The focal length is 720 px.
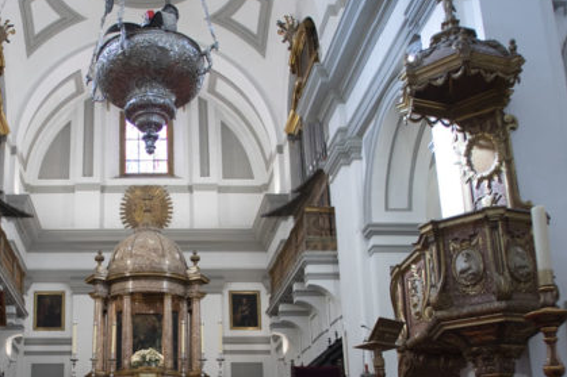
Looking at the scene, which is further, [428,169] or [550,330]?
[428,169]

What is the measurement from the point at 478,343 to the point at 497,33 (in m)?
2.90

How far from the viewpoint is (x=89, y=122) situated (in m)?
18.5

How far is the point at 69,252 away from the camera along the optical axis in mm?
16733

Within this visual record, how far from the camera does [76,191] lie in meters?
17.6

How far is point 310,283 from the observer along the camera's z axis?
39.4 ft

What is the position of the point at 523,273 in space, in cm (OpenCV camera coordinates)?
(177, 68, 595)

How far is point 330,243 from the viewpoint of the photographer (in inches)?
467

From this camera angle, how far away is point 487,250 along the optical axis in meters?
6.02

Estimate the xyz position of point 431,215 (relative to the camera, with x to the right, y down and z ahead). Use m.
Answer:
(1.96, 0.42, 10.66)

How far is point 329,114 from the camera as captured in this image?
39.3ft

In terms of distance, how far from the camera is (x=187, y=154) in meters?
18.7

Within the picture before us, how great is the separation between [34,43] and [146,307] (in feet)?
22.1

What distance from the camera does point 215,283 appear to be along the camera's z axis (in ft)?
56.4

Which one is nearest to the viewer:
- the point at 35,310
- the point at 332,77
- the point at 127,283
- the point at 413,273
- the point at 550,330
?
the point at 550,330

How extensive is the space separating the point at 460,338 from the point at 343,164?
516 centimetres

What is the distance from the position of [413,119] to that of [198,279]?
7.87 metres

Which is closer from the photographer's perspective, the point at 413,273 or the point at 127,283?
the point at 413,273

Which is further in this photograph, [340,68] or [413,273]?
[340,68]

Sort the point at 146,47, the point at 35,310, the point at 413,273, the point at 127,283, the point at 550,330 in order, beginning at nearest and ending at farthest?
the point at 550,330
the point at 413,273
the point at 146,47
the point at 127,283
the point at 35,310

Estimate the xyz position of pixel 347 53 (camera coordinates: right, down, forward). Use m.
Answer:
(0.79, -1.81, 10.75)

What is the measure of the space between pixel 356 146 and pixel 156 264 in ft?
16.5

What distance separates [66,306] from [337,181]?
8143 millimetres
